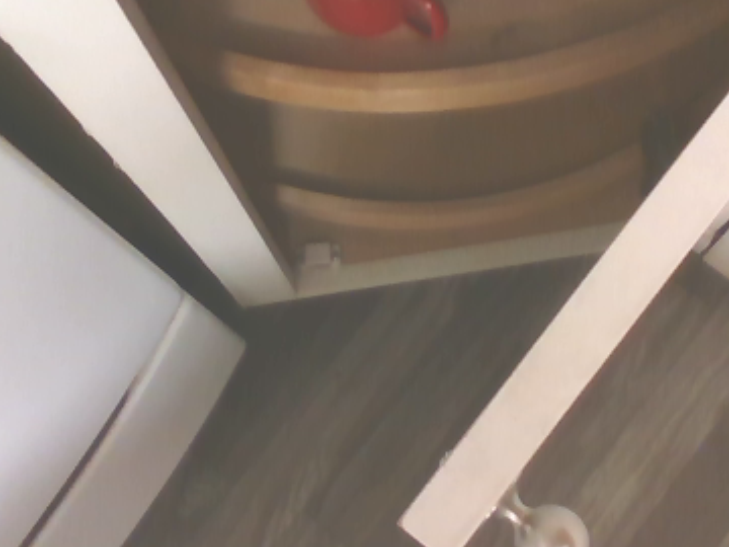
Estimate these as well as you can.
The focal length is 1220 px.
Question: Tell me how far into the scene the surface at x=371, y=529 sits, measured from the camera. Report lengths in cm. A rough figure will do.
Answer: The depth is 115 cm.

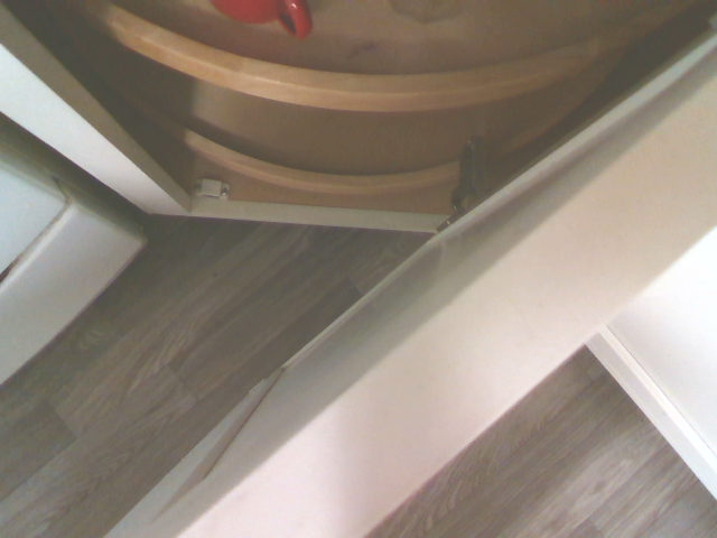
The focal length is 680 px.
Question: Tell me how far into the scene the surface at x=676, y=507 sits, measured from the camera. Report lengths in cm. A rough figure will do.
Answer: The depth is 93 cm.

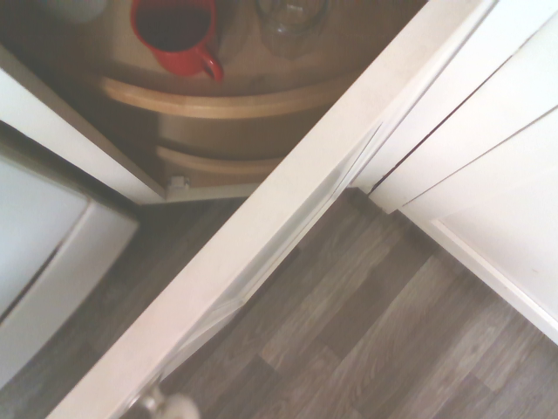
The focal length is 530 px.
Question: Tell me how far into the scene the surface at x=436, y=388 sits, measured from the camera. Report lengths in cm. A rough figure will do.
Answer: The depth is 100 cm.

